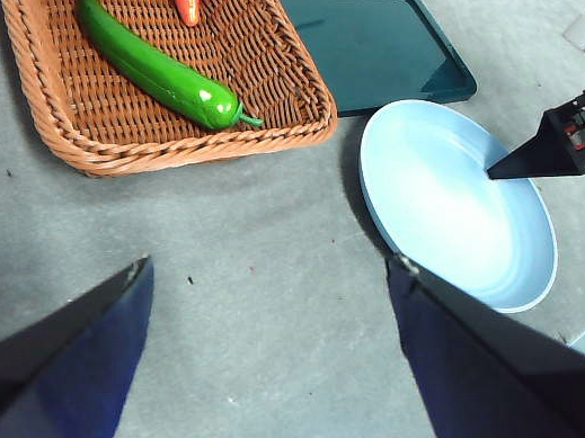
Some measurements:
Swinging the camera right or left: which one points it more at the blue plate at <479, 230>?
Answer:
right
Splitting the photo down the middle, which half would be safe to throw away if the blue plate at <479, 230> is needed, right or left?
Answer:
left
